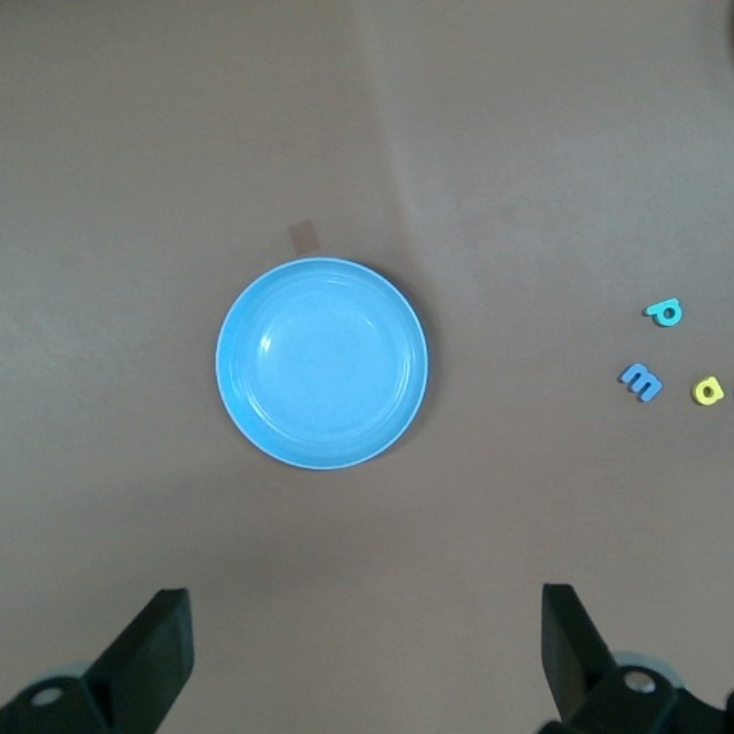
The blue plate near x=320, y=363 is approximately 19.9 centimetres in width.
